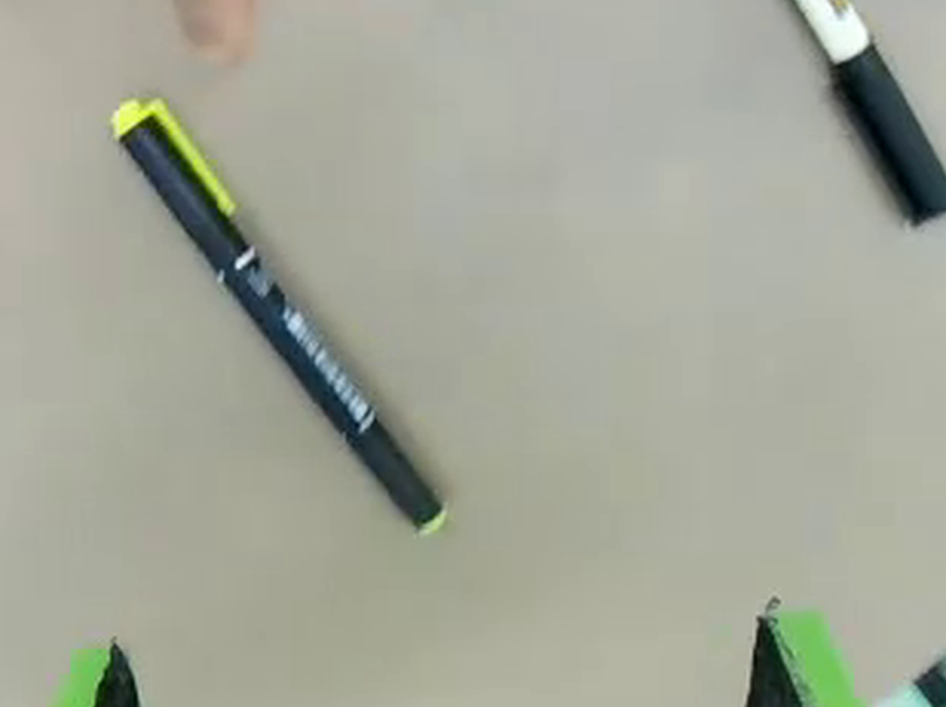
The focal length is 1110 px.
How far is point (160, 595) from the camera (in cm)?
29.8
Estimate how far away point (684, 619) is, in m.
0.303
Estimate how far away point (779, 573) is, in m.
0.300
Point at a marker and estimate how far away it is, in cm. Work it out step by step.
Position in the image: (151, 136)
Opposite edges: (127, 101), (436, 532)
Span in the image = sqrt((436 - 127)^2 + (532 - 101)^2) = 530 px
True span ≈ 13.5 cm
Depth = focal length * true span / span in the image = 1110 * 13.5 / 530 = 28.3 cm
